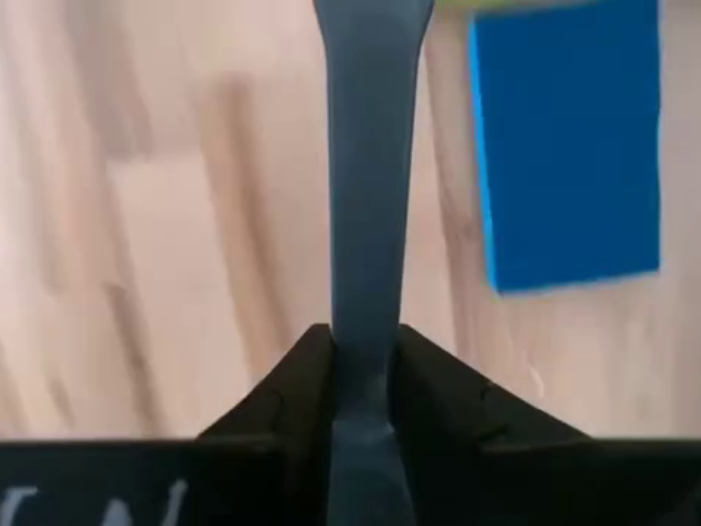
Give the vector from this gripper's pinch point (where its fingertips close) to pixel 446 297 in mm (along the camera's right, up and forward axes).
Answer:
(37, 5, 94)

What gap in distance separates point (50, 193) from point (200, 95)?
77mm

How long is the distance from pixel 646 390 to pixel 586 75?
0.455ft

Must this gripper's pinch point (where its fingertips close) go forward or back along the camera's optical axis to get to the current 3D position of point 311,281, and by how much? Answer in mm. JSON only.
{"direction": "forward", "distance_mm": 91}

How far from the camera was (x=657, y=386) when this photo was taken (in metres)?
0.215

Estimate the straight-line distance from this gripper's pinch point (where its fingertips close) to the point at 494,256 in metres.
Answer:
0.096

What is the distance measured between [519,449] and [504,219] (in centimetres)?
13.9

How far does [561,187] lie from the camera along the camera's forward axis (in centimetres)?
18.1

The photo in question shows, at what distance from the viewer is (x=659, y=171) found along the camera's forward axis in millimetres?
183

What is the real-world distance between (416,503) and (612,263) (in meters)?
0.143

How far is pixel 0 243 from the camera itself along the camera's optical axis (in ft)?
0.636

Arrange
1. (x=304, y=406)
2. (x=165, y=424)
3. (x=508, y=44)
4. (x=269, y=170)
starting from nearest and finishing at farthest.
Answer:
(x=304, y=406), (x=508, y=44), (x=269, y=170), (x=165, y=424)

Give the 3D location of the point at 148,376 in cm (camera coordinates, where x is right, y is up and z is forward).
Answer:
(-9.2, -5.1, 20.8)

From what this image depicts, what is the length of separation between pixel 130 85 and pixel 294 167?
7.2 centimetres

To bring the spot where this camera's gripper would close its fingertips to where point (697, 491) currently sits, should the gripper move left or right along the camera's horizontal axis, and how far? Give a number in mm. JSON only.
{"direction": "right", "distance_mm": 22}

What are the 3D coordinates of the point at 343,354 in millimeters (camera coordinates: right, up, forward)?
(-1, -17, 89)

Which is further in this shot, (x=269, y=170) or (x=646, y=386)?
(x=646, y=386)

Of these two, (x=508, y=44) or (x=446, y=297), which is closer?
(x=508, y=44)

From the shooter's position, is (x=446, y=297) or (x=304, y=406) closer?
(x=304, y=406)

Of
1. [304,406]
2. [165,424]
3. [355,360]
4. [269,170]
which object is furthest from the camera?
[165,424]

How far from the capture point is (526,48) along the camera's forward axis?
17.0 centimetres

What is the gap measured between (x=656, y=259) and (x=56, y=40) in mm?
248

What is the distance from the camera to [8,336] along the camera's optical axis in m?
0.203

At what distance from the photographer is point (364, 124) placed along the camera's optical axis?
7.7cm

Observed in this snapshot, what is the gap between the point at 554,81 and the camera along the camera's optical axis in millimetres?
172

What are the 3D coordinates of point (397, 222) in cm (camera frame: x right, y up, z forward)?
(0.8, 0.7, 8.3)

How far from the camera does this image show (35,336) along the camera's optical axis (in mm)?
203
